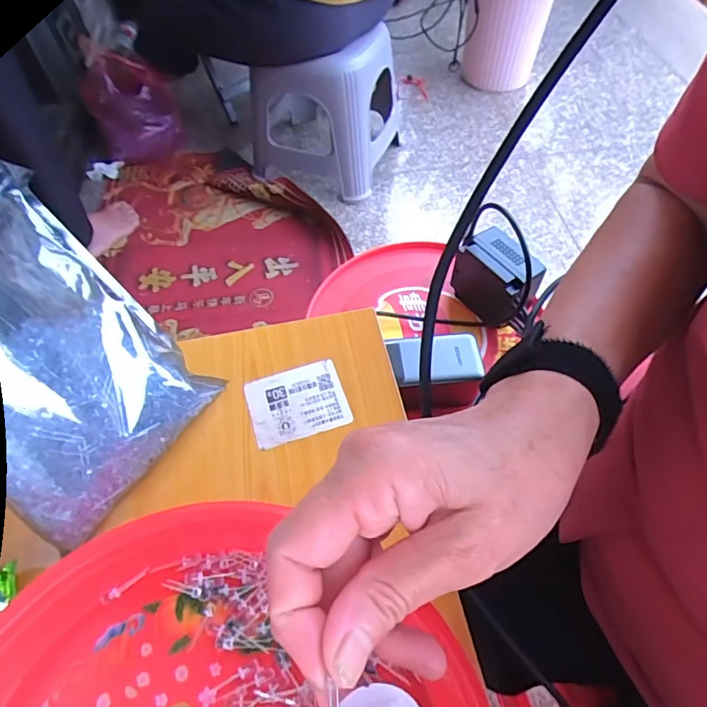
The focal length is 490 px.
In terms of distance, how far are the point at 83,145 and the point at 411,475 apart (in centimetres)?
134.4

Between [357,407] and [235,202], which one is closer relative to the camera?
[357,407]

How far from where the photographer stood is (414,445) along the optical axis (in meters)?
0.164

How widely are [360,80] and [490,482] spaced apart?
106.5 cm

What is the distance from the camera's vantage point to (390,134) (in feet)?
4.215

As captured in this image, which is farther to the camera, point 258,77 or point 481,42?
point 481,42

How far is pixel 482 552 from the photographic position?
159 mm

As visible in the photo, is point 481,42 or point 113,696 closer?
point 113,696

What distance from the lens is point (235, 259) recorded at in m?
1.091

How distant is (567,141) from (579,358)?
134.7cm

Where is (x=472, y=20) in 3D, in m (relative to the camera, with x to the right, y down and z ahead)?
(0.321, -0.902, 1.332)

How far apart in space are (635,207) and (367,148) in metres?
0.981

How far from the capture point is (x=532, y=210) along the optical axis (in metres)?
1.166

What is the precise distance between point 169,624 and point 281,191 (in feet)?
3.340

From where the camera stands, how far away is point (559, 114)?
1.387 m

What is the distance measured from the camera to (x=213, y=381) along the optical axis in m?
0.310

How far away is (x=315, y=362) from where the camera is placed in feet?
1.066

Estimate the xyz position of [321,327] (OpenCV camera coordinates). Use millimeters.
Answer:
(-22, -18, 342)

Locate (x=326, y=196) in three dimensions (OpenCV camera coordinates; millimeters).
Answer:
(-66, -384, 1201)

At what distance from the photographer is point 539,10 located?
130.7cm

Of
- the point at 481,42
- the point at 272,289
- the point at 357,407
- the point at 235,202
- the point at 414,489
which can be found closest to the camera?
the point at 414,489

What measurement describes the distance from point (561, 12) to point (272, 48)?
1.243m

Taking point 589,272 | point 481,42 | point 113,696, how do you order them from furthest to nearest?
point 481,42 → point 589,272 → point 113,696
